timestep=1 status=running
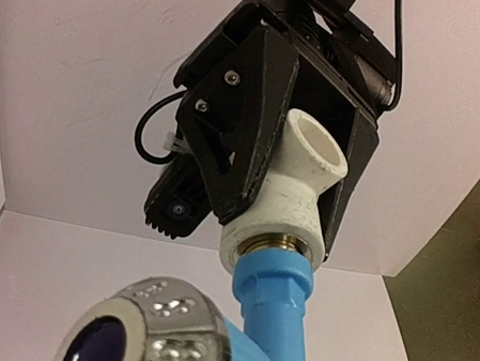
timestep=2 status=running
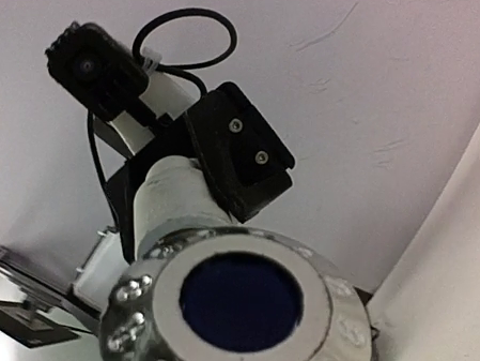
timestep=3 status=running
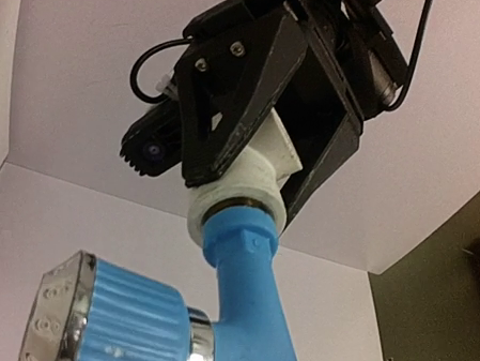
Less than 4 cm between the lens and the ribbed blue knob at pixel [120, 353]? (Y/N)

N

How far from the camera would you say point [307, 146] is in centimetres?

18.2

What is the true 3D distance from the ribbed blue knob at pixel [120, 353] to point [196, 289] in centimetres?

65.9

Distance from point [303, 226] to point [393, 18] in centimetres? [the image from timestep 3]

48.1

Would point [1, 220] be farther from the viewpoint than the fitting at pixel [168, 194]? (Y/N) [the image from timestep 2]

Y

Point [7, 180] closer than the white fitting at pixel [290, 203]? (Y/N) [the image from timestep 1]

N

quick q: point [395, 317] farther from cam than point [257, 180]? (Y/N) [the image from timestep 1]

Y

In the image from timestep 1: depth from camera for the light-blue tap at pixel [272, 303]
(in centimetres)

10.5

